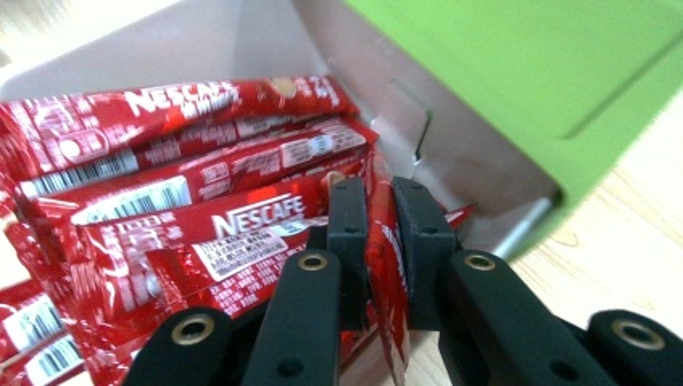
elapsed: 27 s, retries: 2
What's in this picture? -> A black two-fingered gripper is holding a red packet over a box with a green outer panel, with more red Nescafe packets in view.
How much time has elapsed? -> 27 s
If I'm looking through this camera, how far away is the white box at (200,41)? -> The camera is 141 mm from the white box at (200,41).
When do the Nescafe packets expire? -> Can't tell from the photo.
Work out how far the point at (339,142) is from the camera's viewpoint. -> I'd estimate 179 mm.
Estimate how far from the lens the point at (163,174) is. -> It's roughly 116 mm from the lens.
